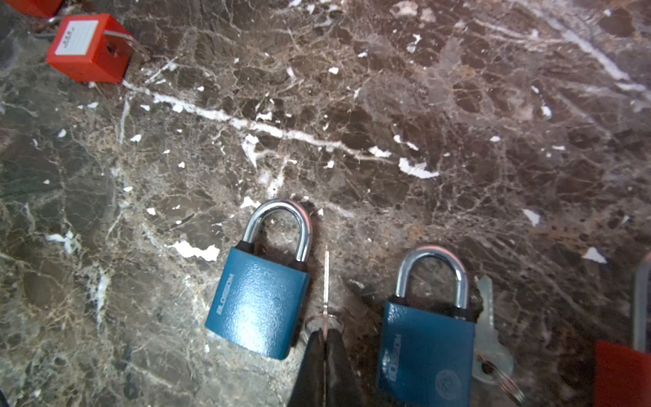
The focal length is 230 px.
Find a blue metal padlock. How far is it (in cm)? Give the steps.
Location: (258, 303)
Opposite edges: (226, 261), (307, 288)
Apparent size = sqrt((307 - 226)^2 + (288 - 261)^2) = 85 px
Physical size ≈ 4.4 cm
Depth = focal length * physical size / apparent size = 230 * 4.4 / 85 = 11.9 cm
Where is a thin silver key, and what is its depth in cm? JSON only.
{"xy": [327, 277], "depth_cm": 12.0}
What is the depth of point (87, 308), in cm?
14.2
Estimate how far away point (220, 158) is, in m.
0.15
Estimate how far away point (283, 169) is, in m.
0.14
